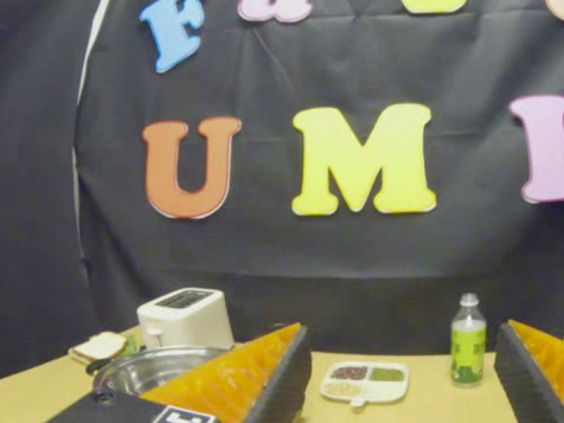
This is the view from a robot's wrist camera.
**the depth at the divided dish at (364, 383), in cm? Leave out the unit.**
63.1

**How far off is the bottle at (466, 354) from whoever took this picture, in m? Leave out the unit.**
0.557

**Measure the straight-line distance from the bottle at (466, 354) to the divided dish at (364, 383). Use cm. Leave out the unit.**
19.7

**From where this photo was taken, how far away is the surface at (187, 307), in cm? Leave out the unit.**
72.0

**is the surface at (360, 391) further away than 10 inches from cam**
Yes.

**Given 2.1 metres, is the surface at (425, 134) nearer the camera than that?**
Yes.

